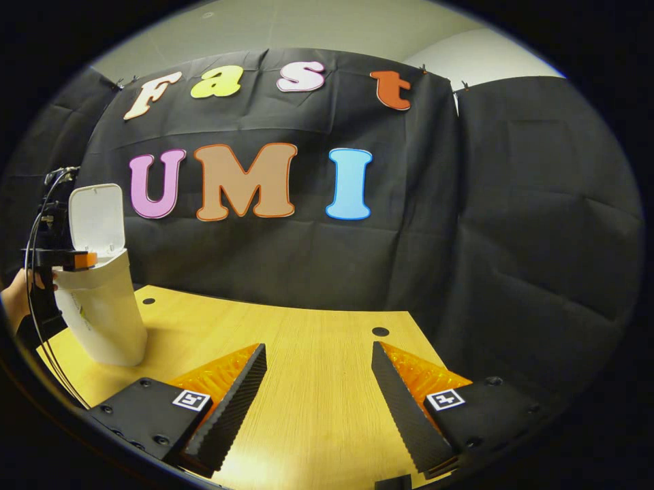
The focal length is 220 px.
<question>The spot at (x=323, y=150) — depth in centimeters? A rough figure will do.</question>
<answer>70cm from the camera.</answer>
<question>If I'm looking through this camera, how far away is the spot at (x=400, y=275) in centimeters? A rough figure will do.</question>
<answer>Around 79cm.</answer>
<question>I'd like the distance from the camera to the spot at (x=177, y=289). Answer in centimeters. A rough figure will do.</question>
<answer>Maybe 77cm.</answer>
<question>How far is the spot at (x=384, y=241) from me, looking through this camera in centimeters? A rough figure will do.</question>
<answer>Approximately 76cm.</answer>
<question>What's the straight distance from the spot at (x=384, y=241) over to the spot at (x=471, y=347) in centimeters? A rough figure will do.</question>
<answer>Straight line: 58cm.</answer>
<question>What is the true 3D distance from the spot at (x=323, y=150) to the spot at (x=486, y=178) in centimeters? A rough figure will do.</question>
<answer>Looks like 58cm.</answer>
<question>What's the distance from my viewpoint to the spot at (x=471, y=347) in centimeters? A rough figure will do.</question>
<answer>I'd estimate 64cm.</answer>
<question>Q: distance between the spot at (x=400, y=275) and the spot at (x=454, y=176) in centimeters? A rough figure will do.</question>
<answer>I get 48cm.</answer>
